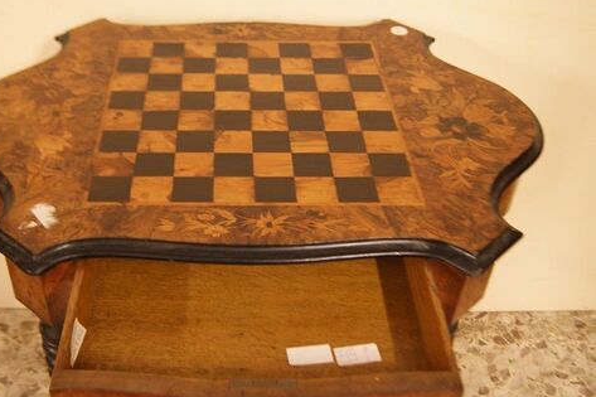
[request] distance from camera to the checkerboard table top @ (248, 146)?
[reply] 45.7 in
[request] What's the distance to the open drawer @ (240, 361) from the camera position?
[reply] 45.2 in
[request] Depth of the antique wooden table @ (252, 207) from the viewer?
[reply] 42.7 in
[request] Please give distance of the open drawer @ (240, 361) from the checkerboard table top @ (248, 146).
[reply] 9.5 in
